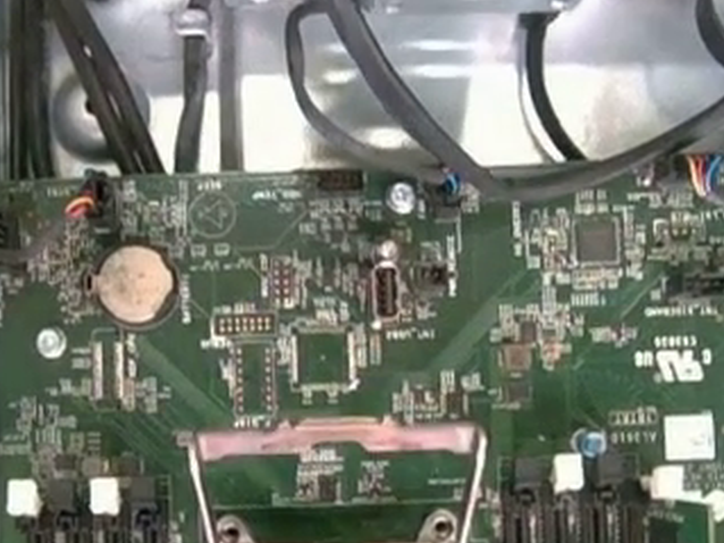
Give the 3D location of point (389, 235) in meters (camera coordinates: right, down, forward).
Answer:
(0.007, -0.009, 0.245)

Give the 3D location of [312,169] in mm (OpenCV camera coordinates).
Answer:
(-14, -27, 246)

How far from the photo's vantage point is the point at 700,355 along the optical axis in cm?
24.4

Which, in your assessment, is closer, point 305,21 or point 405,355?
point 405,355

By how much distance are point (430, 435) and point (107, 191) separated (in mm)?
104

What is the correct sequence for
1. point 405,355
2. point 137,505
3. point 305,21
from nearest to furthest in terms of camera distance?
point 137,505
point 405,355
point 305,21

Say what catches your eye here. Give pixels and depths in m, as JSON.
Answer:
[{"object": "cpu cover", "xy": [334, 437], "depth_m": 0.233}]

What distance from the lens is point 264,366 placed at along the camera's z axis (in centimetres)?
23.7

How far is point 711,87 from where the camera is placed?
0.886 feet

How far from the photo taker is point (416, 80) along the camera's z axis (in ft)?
0.88

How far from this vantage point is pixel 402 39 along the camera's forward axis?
269mm

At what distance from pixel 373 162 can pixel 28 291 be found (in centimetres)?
10.0

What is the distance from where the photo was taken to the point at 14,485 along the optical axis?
0.692 ft

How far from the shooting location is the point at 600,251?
24.7 centimetres

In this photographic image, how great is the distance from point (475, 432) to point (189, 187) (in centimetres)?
10.0

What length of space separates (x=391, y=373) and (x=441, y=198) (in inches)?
1.91

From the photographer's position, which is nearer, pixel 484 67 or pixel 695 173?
pixel 695 173

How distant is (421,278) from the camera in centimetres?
24.1
